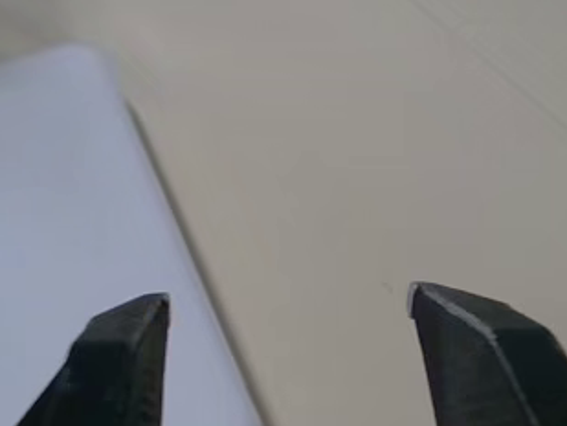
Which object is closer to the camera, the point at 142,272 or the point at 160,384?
the point at 160,384

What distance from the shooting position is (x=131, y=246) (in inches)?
9.41

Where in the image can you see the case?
(37, 276)

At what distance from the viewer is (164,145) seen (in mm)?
288

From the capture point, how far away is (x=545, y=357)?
0.245ft

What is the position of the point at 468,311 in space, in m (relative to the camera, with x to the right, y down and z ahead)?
(0.022, 0.012, 0.087)

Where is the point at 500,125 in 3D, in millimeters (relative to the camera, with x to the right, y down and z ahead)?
(86, -35, 299)

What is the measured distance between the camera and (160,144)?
0.289 meters

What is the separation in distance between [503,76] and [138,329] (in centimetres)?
27.5

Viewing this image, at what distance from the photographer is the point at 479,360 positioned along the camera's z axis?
0.080 meters

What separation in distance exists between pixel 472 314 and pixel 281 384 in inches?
5.21

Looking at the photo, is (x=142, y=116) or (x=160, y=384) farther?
(x=142, y=116)

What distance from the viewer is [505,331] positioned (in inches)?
3.09

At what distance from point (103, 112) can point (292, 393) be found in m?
0.141

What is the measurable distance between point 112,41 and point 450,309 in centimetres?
29.2

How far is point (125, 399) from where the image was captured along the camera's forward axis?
0.229 feet

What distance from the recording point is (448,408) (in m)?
0.090

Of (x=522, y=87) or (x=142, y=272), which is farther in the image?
(x=522, y=87)
